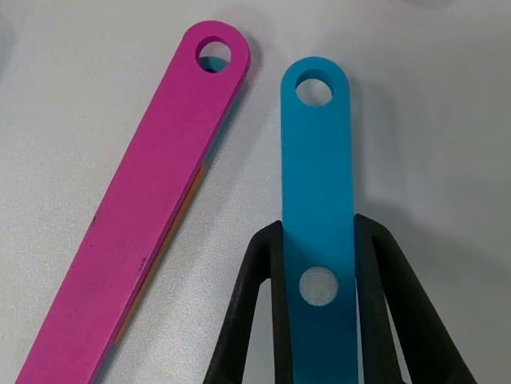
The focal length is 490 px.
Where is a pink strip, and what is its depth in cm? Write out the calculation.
Position in the image: (196, 93)
Edges: (94, 215), (161, 248)
Apparent size = sqrt((161 - 94)**2 + (248 - 215)**2) = 75 px
Physical size ~ 2.1 cm
Depth = focal length * physical size / apparent size = 490 * 2.1 / 75 = 13.7 cm
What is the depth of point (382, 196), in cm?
14.0
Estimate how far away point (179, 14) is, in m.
0.142
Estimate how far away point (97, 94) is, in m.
0.144
